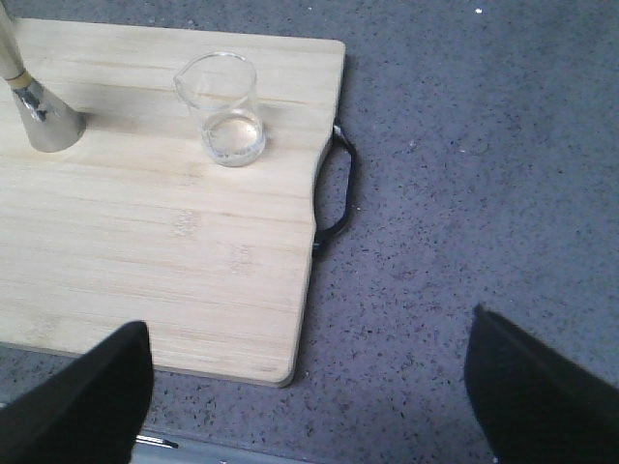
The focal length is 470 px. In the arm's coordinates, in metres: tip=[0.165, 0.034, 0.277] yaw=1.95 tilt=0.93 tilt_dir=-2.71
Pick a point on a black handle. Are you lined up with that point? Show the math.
Black handle: at (323, 236)
Spot straight below the gripper: (338, 444)
Error right in the image ≈ -0.002 m
Error up in the image ≈ 0.120 m
Image right, in the arm's axes = (cos(yaw), sin(yaw)) = (cos(1.95), sin(1.95)) = (-0.370, 0.929)
Image up, in the arm's axes = (-sin(yaw), cos(yaw)) = (-0.929, -0.370)
Move = error right * image right + error up * image up = -0.002 * (-0.370, 0.929) + 0.120 * (-0.929, -0.370) = (-0.111, -0.046) m
Goal = tip + move = (0.165, 0.034) + (-0.111, -0.046) = (0.054, -0.012) m
Length of the move = sqrt((-0.111)^2 + (-0.046)^2) = 0.120 m
Lined up (within 0.02 m)? 0.120 >= 0.02, so no
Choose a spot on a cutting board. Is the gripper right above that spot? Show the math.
Cutting board: at (126, 227)
Spot straight below the gripper: (338, 444)
Error right in the image ≈ -0.130 m
Error up in the image ≈ 0.130 m
Image right, in the arm's axes = (cos(yaw), sin(yaw)) = (cos(1.95), sin(1.95)) = (-0.370, 0.929)
Image up, in the arm's axes = (-sin(yaw), cos(yaw)) = (-0.929, -0.370)
Move = error right * image right + error up * image up = -0.130 * (-0.370, 0.929) + 0.130 * (-0.929, -0.370) = (-0.073, -0.169) m
Goal = tip + move = (0.165, 0.034) + (-0.073, -0.169) = (0.092, -0.135) m
Length of the move = sqrt((-0.073)^2 + (-0.169)^2) = 0.184 m
Lined up (within 0.02 m)? 0.184 >= 0.02, so no
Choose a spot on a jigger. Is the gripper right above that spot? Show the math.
Jigger: at (54, 126)
Spot straight below the gripper: (338, 444)
Error right in the image ≈ -0.185 m
Error up in the image ≈ 0.204 m
Image right, in the arm's axes = (cos(yaw), sin(yaw)) = (cos(1.95), sin(1.95)) = (-0.370, 0.929)
Image up, in the arm's axes = (-sin(yaw), cos(yaw)) = (-0.929, -0.370)
Move = error right * image right + error up * image up = -0.185 * (-0.370, 0.929) + 0.204 * (-0.929, -0.370) = (-0.121, -0.247) m
Goal = tip + move = (0.165, 0.034) + (-0.121, -0.247) = (0.044, -0.213) m
Length of the move = sqrt((-0.121)^2 + (-0.247)^2) = 0.275 m
Lined up (within 0.02 m)? 0.275 >= 0.02, so no
